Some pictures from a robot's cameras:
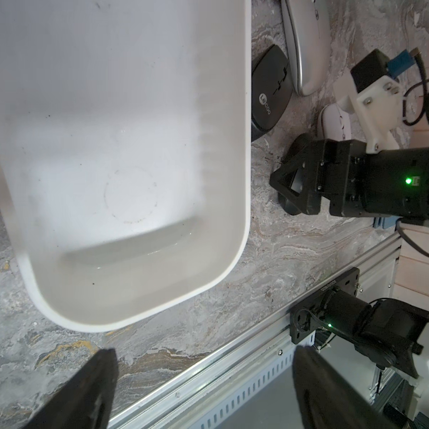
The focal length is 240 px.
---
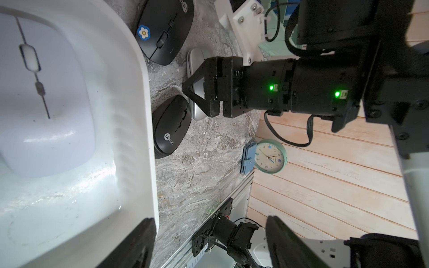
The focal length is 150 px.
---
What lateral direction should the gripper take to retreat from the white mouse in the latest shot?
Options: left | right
right
